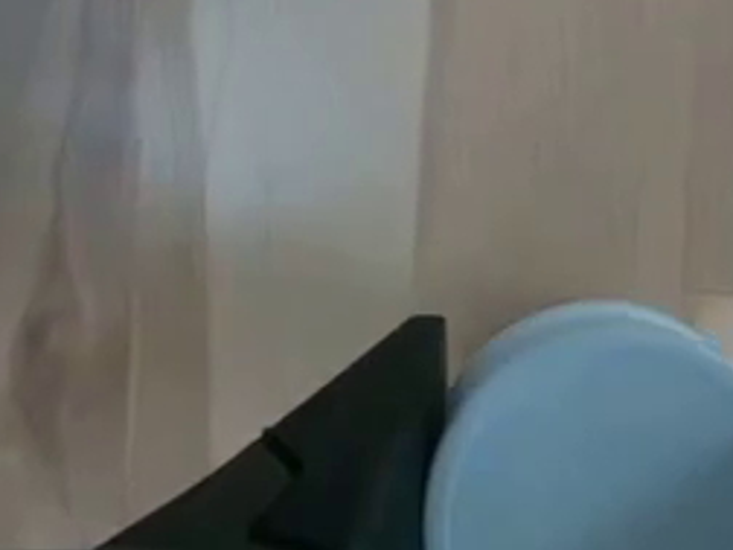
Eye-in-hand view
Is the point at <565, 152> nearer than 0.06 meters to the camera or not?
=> no
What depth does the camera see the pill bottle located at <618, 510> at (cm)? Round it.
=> 8 centimeters
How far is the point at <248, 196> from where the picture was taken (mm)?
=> 156 millimeters
